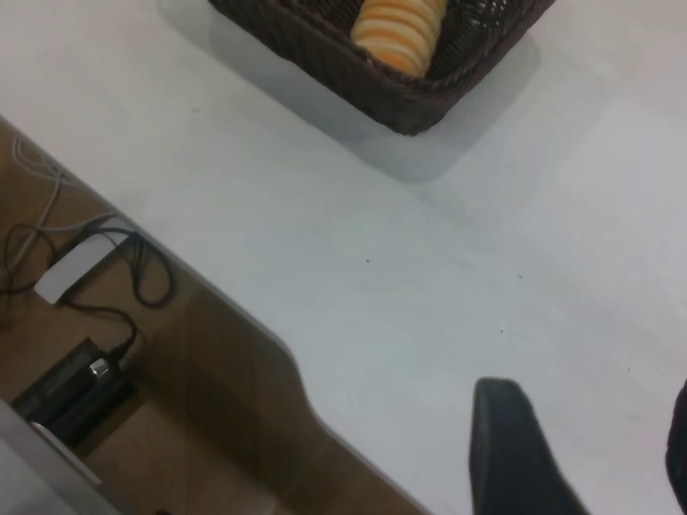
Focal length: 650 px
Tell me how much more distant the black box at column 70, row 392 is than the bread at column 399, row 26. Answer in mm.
670 mm
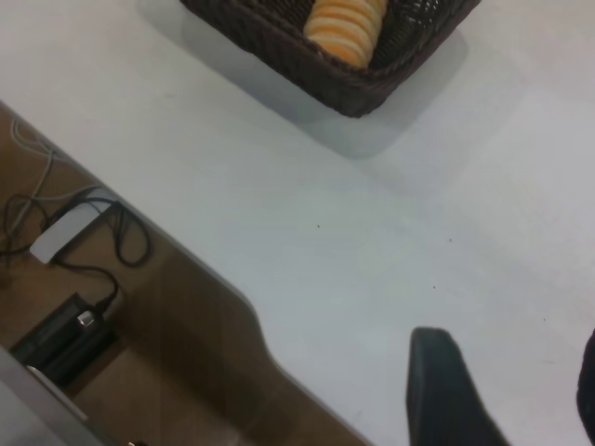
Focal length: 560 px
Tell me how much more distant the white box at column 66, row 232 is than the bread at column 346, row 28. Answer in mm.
855 mm
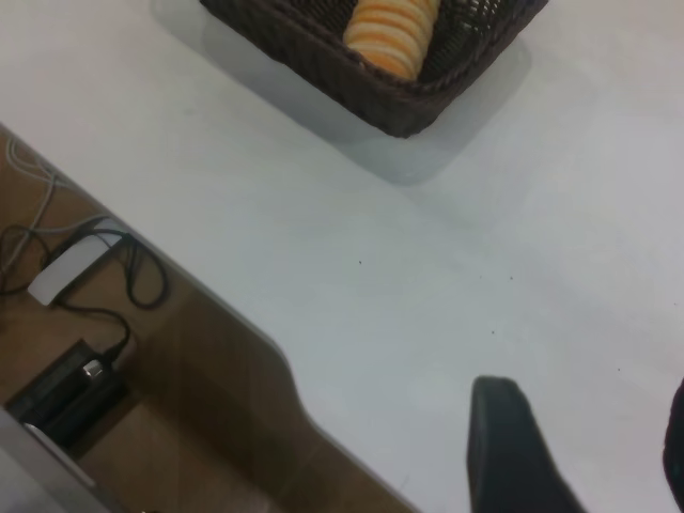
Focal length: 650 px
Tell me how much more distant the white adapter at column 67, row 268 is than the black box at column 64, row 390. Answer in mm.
182 mm
